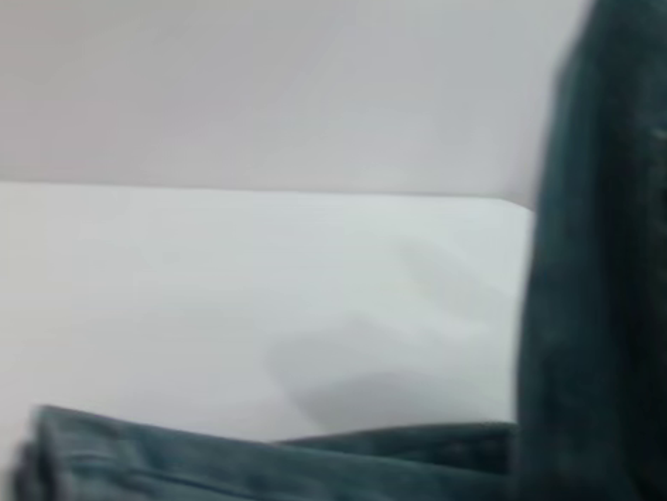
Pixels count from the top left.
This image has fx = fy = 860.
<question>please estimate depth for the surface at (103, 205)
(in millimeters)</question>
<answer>Approximately 407 mm</answer>
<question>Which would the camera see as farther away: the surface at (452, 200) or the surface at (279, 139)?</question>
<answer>The surface at (452, 200)</answer>
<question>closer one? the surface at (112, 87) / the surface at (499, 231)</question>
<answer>The surface at (112, 87)</answer>
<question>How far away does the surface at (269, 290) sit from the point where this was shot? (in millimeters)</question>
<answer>Approximately 386 mm</answer>
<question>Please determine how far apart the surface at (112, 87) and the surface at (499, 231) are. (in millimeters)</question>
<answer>Approximately 317 mm</answer>
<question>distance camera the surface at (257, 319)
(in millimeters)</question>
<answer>Approximately 354 mm</answer>
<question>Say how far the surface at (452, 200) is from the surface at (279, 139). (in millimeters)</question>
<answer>Approximately 202 mm</answer>
